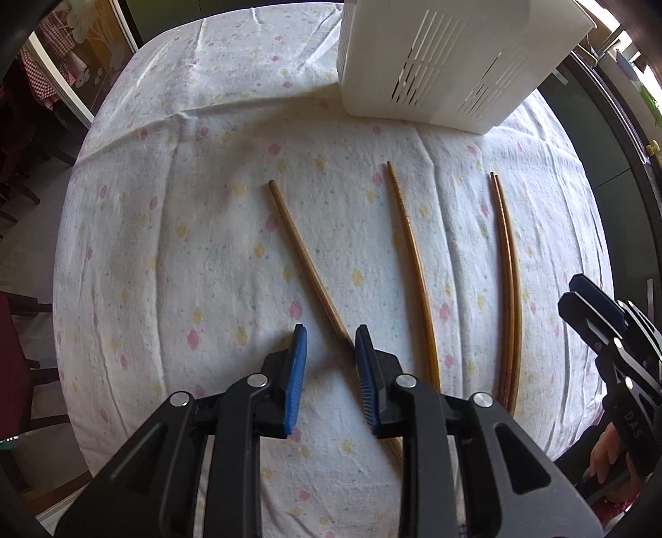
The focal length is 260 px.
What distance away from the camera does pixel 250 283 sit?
0.429 ft

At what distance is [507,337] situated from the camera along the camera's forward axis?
0.446ft

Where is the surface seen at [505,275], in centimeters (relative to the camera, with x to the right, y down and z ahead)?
(12.1, 0.3, 14.4)

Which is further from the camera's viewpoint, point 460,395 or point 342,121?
point 342,121

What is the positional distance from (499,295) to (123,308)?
24.3 centimetres

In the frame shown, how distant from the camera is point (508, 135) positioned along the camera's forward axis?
170 mm

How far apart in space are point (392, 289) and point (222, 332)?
0.312 ft

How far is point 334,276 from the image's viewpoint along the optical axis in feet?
0.444

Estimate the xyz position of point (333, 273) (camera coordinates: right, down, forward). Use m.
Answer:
(0.002, 0.001, 0.136)

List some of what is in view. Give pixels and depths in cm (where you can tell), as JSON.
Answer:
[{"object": "slanted chopstick", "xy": [306, 257], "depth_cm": 13.5}, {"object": "flowered tablecloth", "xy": [166, 248], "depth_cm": 12.9}, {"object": "single chopstick", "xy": [414, 265], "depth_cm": 13.9}, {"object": "white slotted basket", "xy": [435, 62]}]

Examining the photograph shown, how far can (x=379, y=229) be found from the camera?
0.142 m

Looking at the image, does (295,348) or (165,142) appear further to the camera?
(165,142)

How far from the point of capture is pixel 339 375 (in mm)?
127

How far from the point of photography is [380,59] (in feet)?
0.338

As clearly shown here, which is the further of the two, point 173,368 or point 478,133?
point 478,133

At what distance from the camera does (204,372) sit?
12.0 centimetres

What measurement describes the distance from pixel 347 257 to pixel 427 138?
0.359 feet

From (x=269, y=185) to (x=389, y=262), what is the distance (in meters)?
0.082
